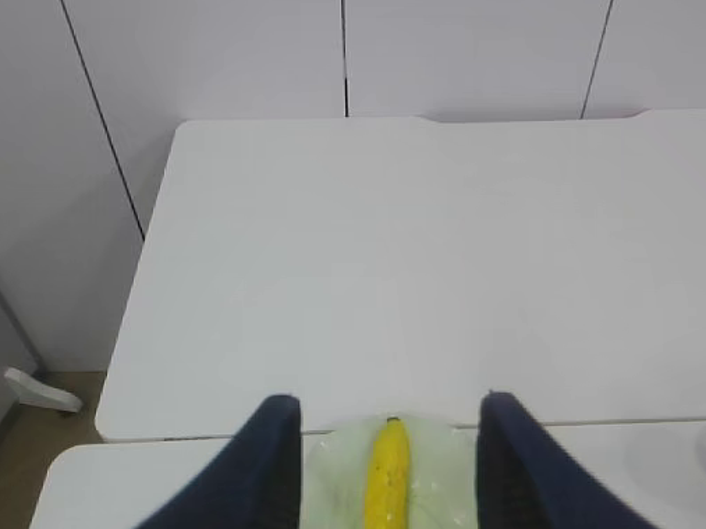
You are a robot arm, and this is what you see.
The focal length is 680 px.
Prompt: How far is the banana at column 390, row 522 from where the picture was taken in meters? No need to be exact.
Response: Around 0.63 m.

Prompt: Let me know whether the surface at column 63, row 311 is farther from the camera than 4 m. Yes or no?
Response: No.

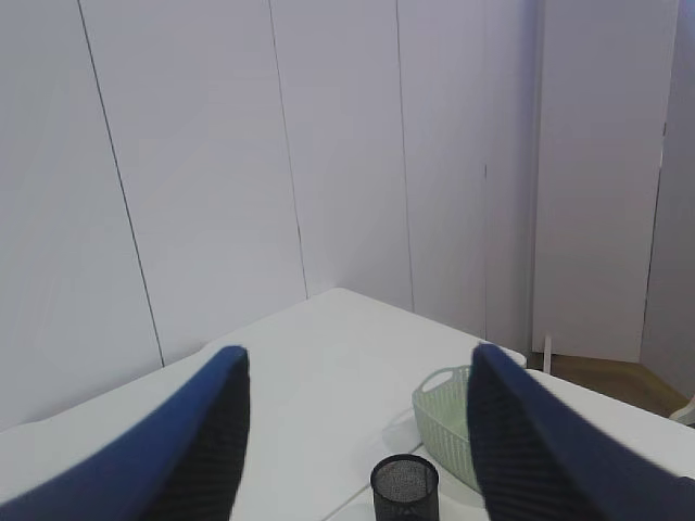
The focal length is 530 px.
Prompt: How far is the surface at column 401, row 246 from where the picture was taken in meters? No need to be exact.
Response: Around 1.62 m.

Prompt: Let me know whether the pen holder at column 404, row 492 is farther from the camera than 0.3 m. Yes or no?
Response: Yes.

